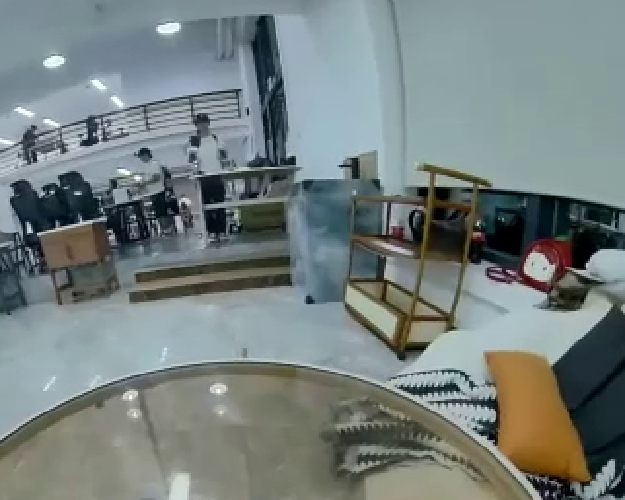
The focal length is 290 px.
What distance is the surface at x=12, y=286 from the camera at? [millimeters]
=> About 2108 millimeters
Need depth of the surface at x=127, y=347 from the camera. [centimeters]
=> About 129.3 centimeters
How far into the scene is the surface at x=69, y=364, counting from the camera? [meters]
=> About 1.074 meters
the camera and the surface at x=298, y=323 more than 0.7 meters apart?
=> Yep
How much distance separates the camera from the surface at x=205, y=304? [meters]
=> About 1.996 meters
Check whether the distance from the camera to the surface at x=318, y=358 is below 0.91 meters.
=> Nope
